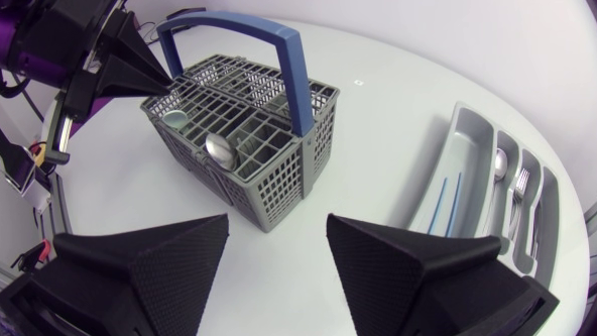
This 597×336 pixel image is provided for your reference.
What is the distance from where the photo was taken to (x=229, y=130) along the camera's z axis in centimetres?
22.0

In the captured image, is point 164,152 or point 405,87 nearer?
point 164,152

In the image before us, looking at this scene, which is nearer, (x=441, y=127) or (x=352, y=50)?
(x=441, y=127)

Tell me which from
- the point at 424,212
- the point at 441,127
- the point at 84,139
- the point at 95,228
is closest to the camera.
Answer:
the point at 424,212

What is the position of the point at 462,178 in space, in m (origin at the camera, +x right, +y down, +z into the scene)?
(0.260, 0.018, 0.296)

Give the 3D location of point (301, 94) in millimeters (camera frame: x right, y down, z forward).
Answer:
(2, -57, 173)

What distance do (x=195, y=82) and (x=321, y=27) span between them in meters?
0.561

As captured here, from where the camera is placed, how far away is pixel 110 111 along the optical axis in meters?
0.463

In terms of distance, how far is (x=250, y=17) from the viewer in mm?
146

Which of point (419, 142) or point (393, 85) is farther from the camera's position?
point (393, 85)

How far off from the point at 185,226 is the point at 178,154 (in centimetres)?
25.1

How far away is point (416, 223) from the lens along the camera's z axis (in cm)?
22.2

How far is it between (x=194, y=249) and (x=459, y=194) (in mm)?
347

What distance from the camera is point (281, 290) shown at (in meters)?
0.228

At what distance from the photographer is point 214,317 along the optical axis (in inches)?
8.13

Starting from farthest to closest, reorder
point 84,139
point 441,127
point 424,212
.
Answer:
1. point 84,139
2. point 441,127
3. point 424,212

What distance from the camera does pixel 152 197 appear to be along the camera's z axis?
0.302m

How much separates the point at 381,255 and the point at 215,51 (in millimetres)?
694

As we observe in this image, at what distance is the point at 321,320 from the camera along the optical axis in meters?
0.206

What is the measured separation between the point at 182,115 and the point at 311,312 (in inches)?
10.10

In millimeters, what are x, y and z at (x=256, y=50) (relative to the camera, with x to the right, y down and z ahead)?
(-110, -320, 562)

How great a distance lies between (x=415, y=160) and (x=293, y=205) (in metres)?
0.201

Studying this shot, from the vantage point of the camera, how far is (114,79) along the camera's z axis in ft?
0.383
